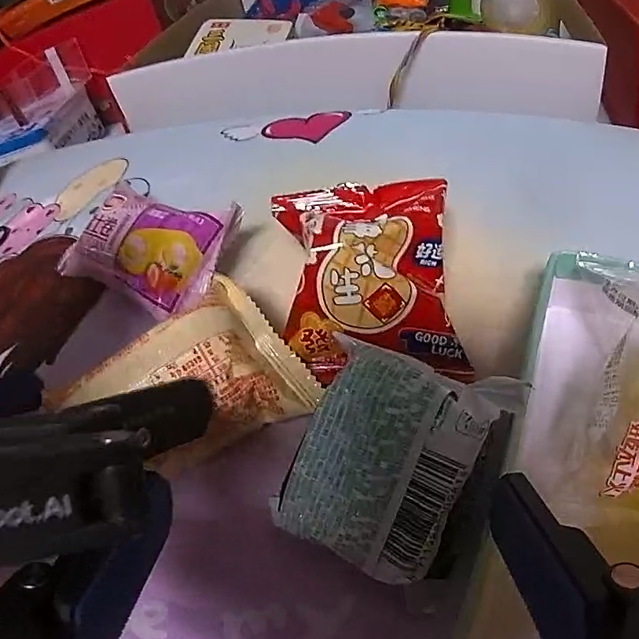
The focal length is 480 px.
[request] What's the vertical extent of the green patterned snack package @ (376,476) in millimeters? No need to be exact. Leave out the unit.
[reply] 42
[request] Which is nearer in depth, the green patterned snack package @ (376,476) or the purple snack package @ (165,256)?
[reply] green patterned snack package
